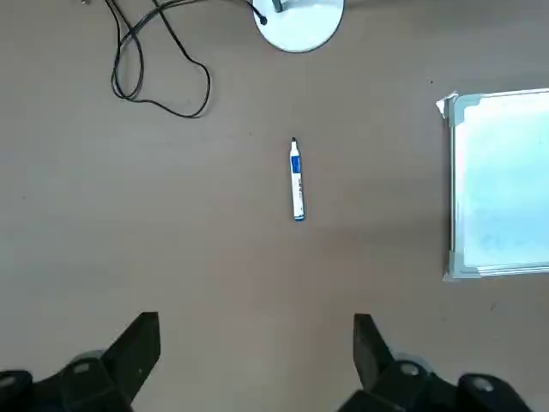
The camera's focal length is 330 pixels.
Q: How far the fingers are from the marker?
(A) 3.389 meters
(B) 0.829 meters
(C) 1.676 meters
(D) 0.410 meters
A: D
